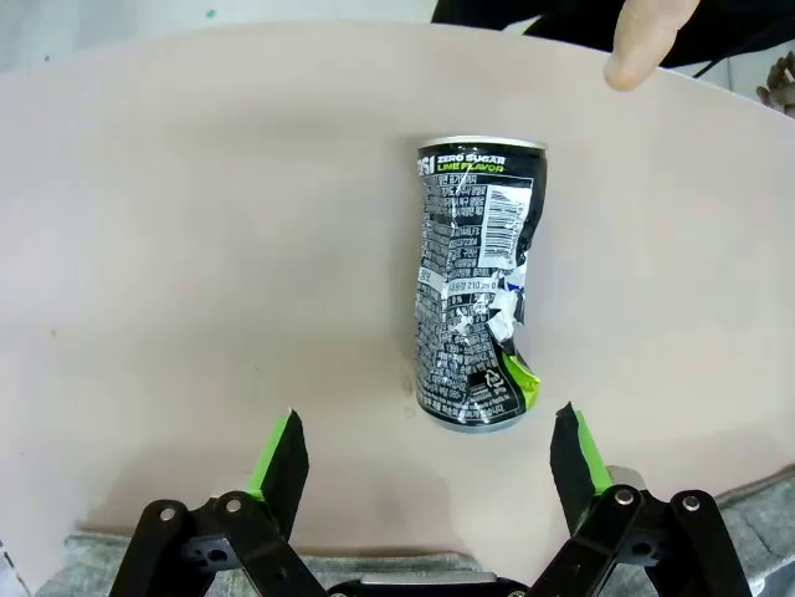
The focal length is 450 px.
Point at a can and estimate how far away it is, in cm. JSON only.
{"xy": [485, 180], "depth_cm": 14.9}
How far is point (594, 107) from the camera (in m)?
0.192
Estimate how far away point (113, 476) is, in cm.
20.7
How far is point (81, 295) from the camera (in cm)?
18.5
